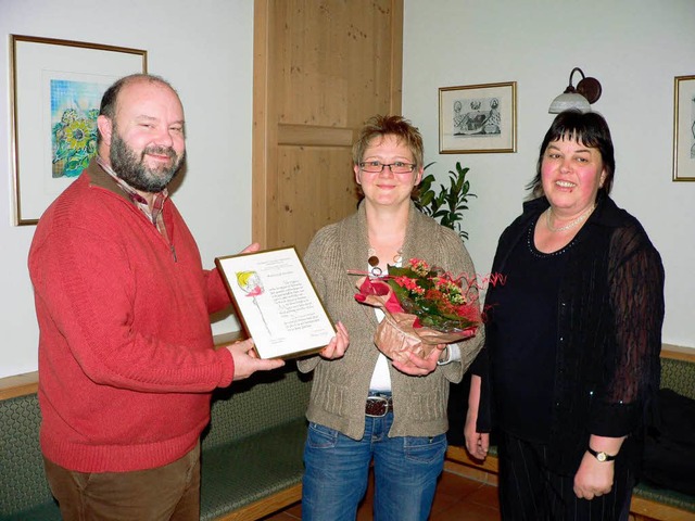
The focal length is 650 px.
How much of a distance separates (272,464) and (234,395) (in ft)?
1.35

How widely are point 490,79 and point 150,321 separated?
330cm

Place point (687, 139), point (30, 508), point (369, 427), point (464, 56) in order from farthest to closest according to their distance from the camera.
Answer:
1. point (464, 56)
2. point (687, 139)
3. point (30, 508)
4. point (369, 427)

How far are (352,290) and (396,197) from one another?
13.5 inches

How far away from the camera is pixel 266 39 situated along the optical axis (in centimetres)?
371

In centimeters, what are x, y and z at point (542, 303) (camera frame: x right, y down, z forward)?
(60, 13, 200)

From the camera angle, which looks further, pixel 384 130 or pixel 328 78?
pixel 328 78

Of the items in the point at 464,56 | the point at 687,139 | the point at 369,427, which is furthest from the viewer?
the point at 464,56

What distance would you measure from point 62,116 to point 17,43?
331 mm

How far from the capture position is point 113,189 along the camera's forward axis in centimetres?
187

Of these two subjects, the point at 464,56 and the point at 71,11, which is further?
the point at 464,56

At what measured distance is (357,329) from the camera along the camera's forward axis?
6.96 feet

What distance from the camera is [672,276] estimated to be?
3.82m

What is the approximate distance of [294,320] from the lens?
2.06m

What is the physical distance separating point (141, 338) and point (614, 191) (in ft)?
10.3

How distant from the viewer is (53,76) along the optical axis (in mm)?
2836

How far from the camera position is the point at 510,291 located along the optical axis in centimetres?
211

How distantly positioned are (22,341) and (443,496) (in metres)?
2.50

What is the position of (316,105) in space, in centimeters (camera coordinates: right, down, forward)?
(-19, -97, 411)

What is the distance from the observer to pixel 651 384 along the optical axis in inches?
74.4

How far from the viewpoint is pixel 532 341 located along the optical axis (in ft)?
6.63

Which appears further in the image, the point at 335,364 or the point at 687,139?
the point at 687,139

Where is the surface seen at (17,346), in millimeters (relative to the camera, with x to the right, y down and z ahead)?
(-1447, 379, 2871)
